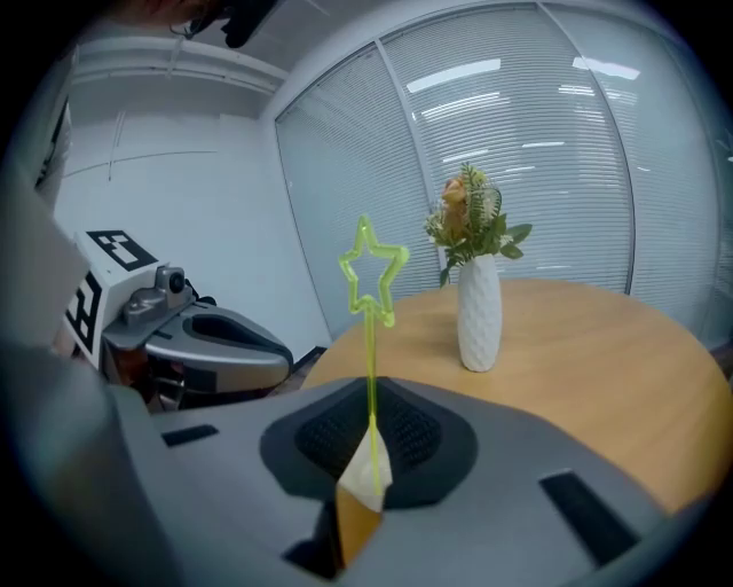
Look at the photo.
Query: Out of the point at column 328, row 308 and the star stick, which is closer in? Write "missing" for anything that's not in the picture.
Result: the star stick
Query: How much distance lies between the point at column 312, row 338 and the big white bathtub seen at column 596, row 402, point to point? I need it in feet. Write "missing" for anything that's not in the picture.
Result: missing
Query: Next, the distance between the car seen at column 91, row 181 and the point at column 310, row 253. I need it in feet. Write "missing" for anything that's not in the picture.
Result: missing
